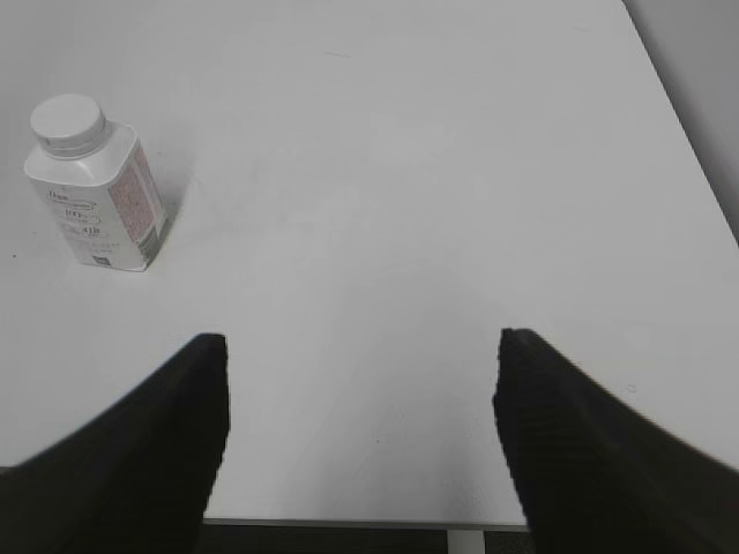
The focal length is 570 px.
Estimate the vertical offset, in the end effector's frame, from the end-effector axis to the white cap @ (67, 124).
up by 5 millimeters
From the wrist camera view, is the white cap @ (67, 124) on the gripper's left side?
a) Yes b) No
a)
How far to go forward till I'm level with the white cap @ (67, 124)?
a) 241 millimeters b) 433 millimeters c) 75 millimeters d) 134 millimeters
a)
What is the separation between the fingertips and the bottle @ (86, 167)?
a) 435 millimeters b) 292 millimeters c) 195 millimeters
b)
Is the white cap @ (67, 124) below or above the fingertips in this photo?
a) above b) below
a)
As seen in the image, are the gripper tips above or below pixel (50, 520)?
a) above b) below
a)
